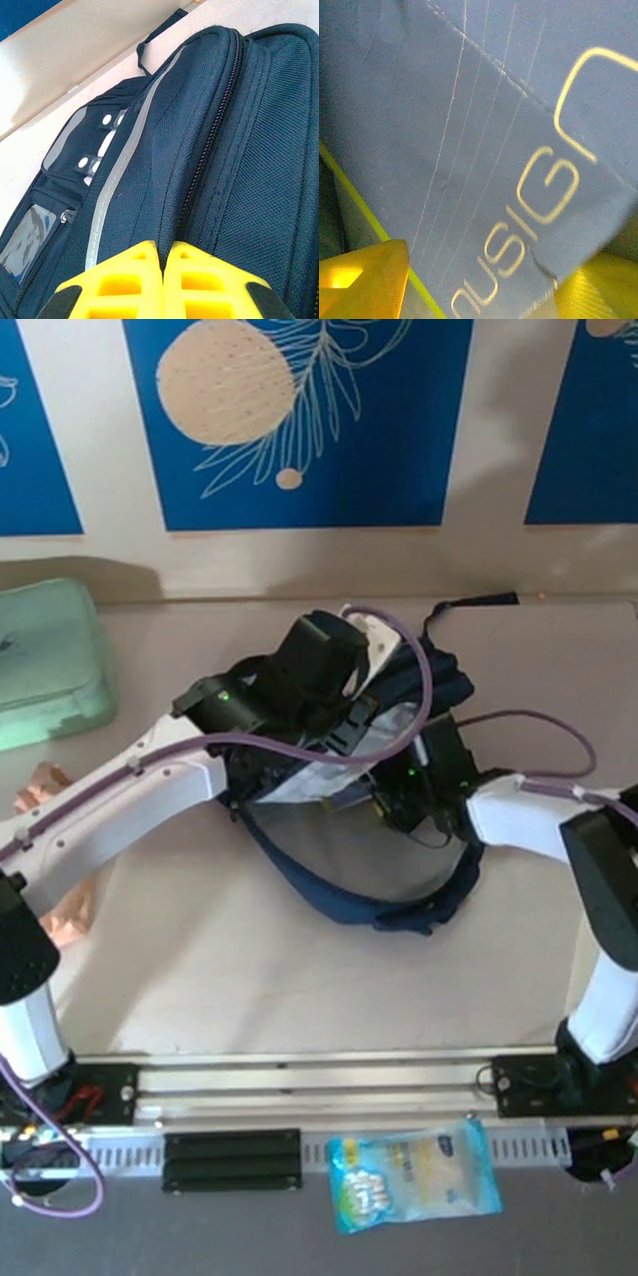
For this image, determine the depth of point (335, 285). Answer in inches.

Its depth is about 2.9 in.

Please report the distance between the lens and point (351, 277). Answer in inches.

2.8 in, roughly.

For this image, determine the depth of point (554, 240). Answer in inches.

Point (554, 240) sits about 3.4 in away.

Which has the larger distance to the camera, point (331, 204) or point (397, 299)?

The farther one is point (331, 204).

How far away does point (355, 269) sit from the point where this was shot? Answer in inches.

The depth is 2.8 in.

